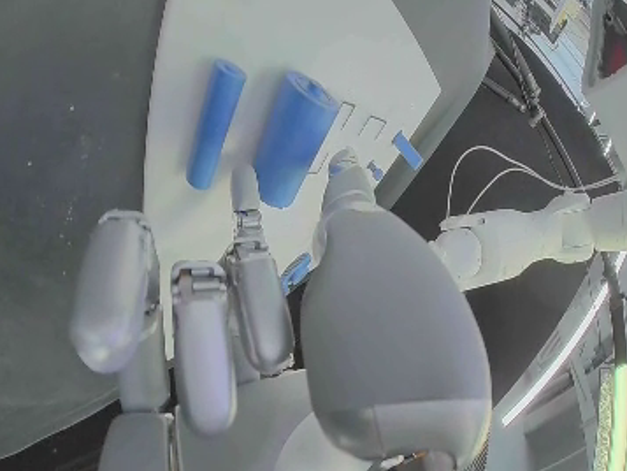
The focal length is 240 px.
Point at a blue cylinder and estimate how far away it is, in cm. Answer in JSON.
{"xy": [304, 113], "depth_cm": 11.1}
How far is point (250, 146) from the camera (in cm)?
14.1
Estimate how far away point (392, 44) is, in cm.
15.8
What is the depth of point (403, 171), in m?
0.533
